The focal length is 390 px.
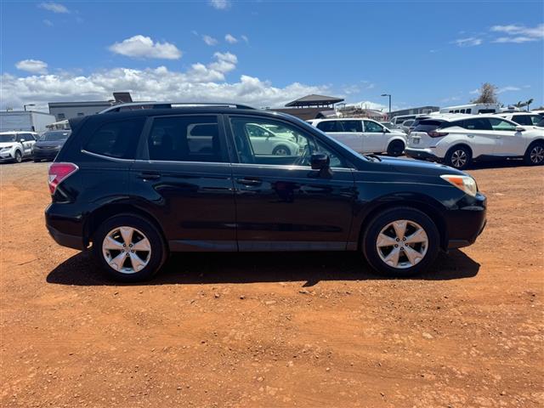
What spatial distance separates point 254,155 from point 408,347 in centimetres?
233

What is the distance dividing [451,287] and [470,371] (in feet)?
4.32

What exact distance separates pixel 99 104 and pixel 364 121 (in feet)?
168

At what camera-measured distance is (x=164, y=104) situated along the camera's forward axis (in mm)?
4266

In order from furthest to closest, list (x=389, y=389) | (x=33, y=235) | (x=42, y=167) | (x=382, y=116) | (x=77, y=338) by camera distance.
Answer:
(x=382, y=116), (x=42, y=167), (x=33, y=235), (x=77, y=338), (x=389, y=389)

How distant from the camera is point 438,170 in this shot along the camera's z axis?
4094 mm

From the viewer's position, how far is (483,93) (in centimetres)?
5856

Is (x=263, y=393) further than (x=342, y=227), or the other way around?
(x=342, y=227)

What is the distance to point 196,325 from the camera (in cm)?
324

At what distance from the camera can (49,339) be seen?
3150 mm

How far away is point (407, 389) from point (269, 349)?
971 millimetres

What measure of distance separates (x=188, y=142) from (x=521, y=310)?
11.3ft

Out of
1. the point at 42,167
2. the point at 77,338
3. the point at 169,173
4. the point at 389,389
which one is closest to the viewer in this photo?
the point at 389,389

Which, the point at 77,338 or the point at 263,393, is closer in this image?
the point at 263,393

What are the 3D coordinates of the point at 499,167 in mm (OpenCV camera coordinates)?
(6981, -1109, 12086)

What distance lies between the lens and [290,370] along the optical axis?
2.66 m

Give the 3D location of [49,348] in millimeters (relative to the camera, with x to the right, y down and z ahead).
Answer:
(-1711, 1109, 3029)

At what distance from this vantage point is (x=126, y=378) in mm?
2623

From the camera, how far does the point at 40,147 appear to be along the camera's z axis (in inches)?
807

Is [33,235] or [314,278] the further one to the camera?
[33,235]

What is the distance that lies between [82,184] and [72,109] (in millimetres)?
67705

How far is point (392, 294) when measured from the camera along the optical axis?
145 inches

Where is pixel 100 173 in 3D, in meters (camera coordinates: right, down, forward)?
(-1.75, -0.31, 4.03)
